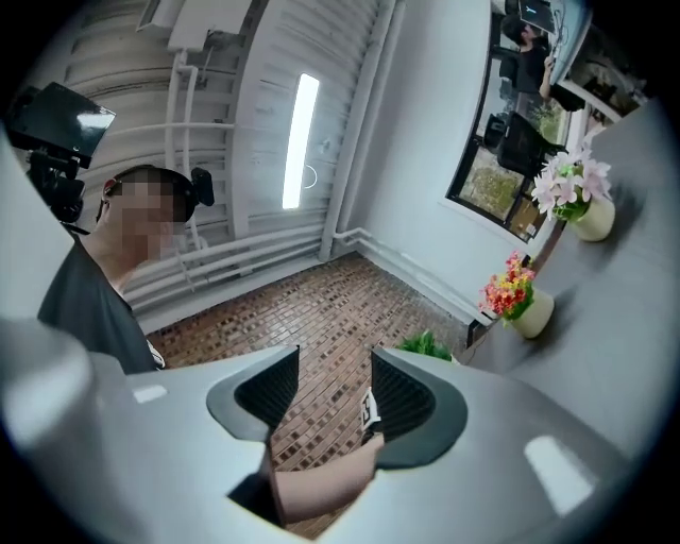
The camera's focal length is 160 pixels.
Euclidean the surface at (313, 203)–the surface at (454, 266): 2254 millimetres
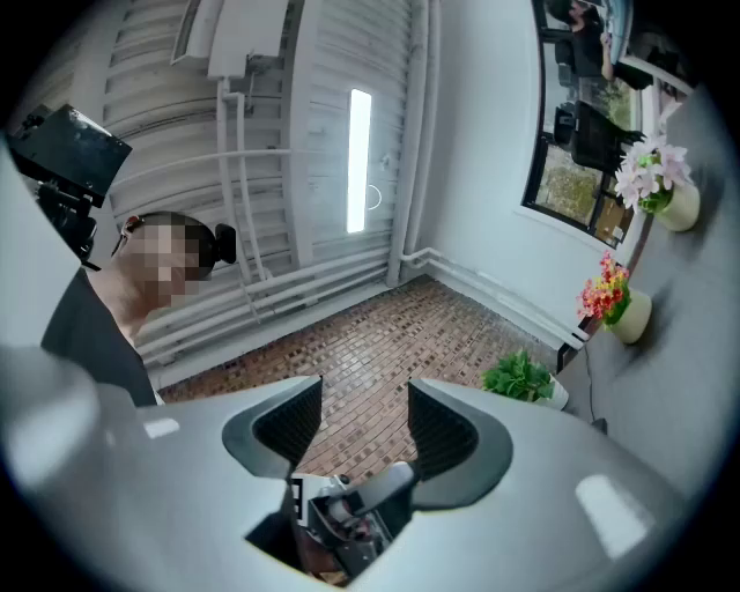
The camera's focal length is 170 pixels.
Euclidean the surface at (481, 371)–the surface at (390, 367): 896 millimetres
